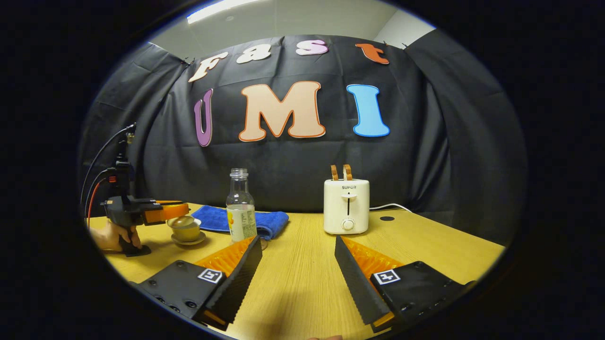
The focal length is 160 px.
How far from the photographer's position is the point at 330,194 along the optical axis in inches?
16.26

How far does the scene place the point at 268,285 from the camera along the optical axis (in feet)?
0.582

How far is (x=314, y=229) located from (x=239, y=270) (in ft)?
1.341

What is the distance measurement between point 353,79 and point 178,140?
1.040 metres

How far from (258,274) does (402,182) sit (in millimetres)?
724

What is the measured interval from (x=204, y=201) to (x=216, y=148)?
32.8cm

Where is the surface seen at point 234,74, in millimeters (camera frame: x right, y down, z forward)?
(-421, -683, 654)

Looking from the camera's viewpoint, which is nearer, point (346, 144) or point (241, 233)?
point (241, 233)

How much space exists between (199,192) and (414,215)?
1.011 m

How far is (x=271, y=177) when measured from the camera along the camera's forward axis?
67.1 centimetres

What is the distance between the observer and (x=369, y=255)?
4.00 inches

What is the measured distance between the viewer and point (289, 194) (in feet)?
2.203

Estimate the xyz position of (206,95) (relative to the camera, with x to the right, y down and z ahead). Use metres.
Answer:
(-0.561, -0.512, 0.623)

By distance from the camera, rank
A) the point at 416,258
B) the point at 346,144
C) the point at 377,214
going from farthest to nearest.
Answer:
the point at 346,144 → the point at 377,214 → the point at 416,258

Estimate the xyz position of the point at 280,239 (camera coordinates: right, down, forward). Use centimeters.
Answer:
(-6.6, 21.1, 38.3)

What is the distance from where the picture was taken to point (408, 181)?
622mm

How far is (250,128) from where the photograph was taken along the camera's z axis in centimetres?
65.5

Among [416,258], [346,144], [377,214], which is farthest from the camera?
[346,144]

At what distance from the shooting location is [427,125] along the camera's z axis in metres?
0.574

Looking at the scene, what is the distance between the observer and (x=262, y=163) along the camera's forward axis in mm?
669

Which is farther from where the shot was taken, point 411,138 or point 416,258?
point 411,138

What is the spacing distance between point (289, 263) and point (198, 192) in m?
0.666

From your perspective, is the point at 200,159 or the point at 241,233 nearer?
the point at 241,233
